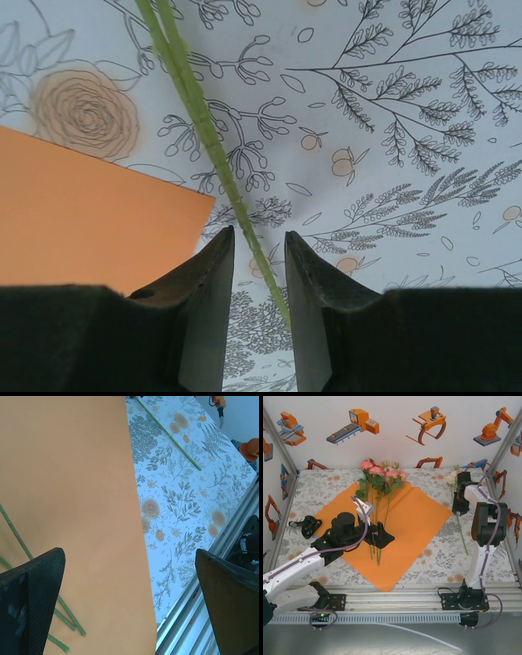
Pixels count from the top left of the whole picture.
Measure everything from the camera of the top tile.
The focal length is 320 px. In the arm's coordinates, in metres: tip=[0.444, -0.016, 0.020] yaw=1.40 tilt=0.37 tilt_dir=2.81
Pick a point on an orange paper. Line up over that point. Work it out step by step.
Orange paper: at (73, 229)
Spot straight below the gripper: (258, 225)
Offset right in the picture: about -0.087 m
Offset up in the picture: about 0.003 m
Picture right, in the arm's axes = (cos(yaw), sin(yaw)) = (cos(1.40), sin(1.40)) = (0.170, 0.985)
Picture up, in the arm's axes = (-sin(yaw), cos(yaw)) = (-0.985, 0.170)
Move = offset right * picture right + offset up * picture up = -0.087 * (0.170, 0.985) + 0.003 * (-0.985, 0.170) = (-0.018, -0.085) m
Target = tip + move = (0.444, -0.016) + (-0.018, -0.085) = (0.426, -0.101) m
Length of the move = sqrt((-0.018)^2 + (-0.085)^2) = 0.087 m
Lined up to begin with (within 0.02 m)? 0.087 >= 0.02, so no
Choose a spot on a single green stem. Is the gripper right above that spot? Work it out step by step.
Single green stem: at (200, 123)
Spot straight below the gripper: (258, 225)
Offset right in the picture: about -0.024 m
Offset up in the picture: about 0.052 m
Picture right, in the arm's axes = (cos(yaw), sin(yaw)) = (cos(1.40), sin(1.40)) = (0.170, 0.985)
Picture up, in the arm's axes = (-sin(yaw), cos(yaw)) = (-0.985, 0.170)
Move = offset right * picture right + offset up * picture up = -0.024 * (0.170, 0.985) + 0.052 * (-0.985, 0.170) = (-0.055, -0.015) m
Target = tip + move = (0.444, -0.016) + (-0.055, -0.015) = (0.389, -0.031) m
Length of the move = sqrt((-0.055)^2 + (-0.015)^2) = 0.057 m
Lined up (within 0.02 m)? 0.057 >= 0.02, so no
